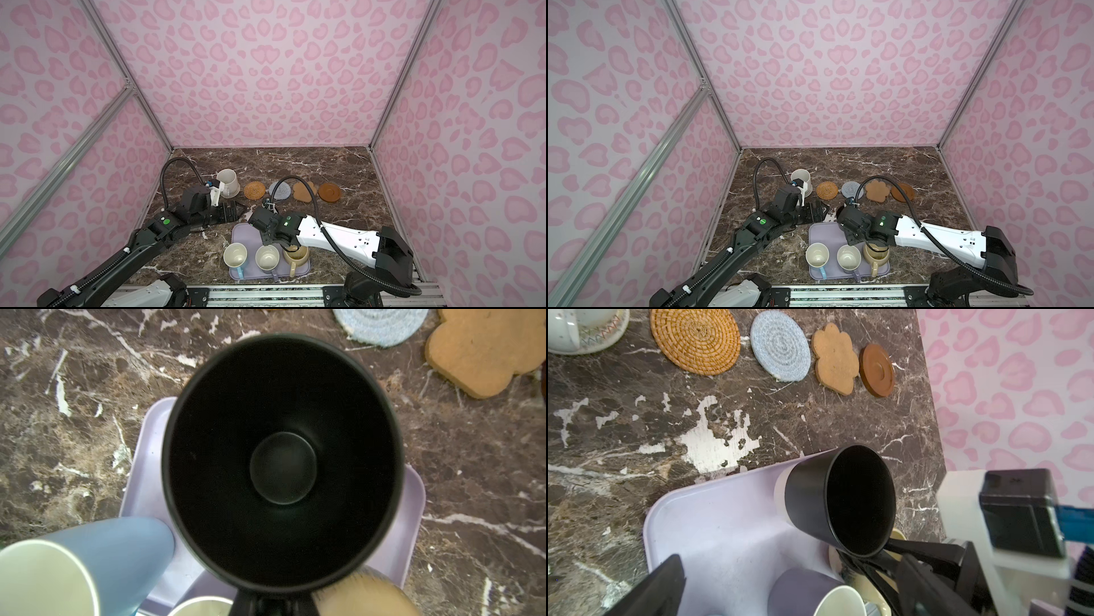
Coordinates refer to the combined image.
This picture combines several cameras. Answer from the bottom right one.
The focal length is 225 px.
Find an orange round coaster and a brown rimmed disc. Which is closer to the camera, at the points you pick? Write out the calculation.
Orange round coaster: at (695, 330), depth ≈ 27.6 cm
Brown rimmed disc: at (878, 370), depth ≈ 48.1 cm
Depths: 27.6 < 48.1
Closer: orange round coaster
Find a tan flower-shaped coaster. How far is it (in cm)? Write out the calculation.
Location: (835, 358)
Opposite edges: (830, 322), (840, 394)
Size in the image = √((840 − 830)² + (394 − 322)²) = 73 px
True size ≈ 12.7 cm
Depth = focal length × true size / size in the image = 225 × 12.7 / 73 = 39.1 cm
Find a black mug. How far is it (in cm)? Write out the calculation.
Location: (809, 495)
Opposite edges: (821, 540), (868, 447)
Size in the image = √((868 − 821)² + (540 − 447)²) = 104 px
True size ≈ 9.0 cm
Depth = focal length × true size / size in the image = 225 × 9.0 / 104 = 19.5 cm
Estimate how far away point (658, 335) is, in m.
0.252
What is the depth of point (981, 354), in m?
0.598
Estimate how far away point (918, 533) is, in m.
0.495
